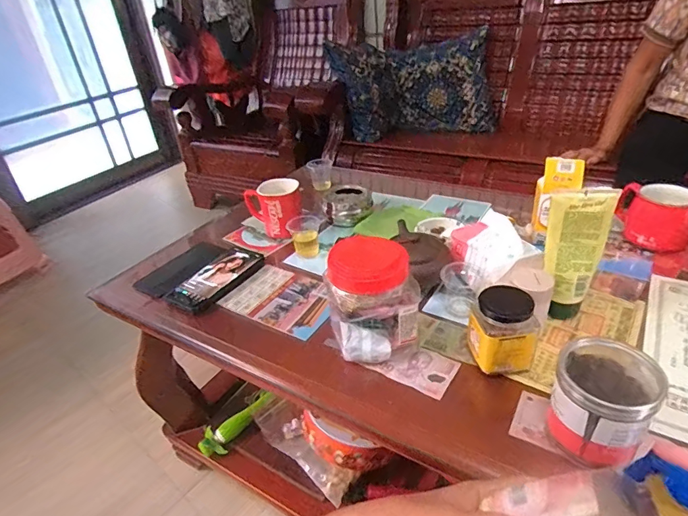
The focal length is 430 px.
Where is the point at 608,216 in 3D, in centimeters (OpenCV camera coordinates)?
(31.3, -4.9, 51.5)

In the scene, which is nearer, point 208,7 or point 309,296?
point 309,296

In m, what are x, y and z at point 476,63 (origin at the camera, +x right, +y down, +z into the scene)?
(0.560, -0.823, 1.839)

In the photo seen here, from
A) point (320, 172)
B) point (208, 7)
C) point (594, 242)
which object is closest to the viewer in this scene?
point (594, 242)

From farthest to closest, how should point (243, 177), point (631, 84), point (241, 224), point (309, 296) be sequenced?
point (243, 177) → point (631, 84) → point (241, 224) → point (309, 296)

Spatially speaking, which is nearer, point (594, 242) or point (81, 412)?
point (594, 242)

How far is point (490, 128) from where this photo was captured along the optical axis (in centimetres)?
182.7

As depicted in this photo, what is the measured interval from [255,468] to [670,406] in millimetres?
752

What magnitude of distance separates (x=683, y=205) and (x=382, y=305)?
0.516 meters

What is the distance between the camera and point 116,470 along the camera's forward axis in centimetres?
105.8

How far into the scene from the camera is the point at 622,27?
5.305 ft

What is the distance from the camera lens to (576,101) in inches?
66.68

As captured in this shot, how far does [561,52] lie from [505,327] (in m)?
1.685

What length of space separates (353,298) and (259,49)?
8.333 feet

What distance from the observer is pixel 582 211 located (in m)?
0.518

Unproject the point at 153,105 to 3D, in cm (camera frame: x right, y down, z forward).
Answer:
(-100.3, -80.0, 228.3)

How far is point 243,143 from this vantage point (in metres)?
1.998

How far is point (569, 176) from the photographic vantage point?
2.229ft

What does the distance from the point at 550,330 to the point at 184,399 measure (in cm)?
73.9

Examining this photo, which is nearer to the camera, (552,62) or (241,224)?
(241,224)

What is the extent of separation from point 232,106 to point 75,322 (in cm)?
149.6

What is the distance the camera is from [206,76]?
8.132 feet

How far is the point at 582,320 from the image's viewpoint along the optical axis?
0.583 metres
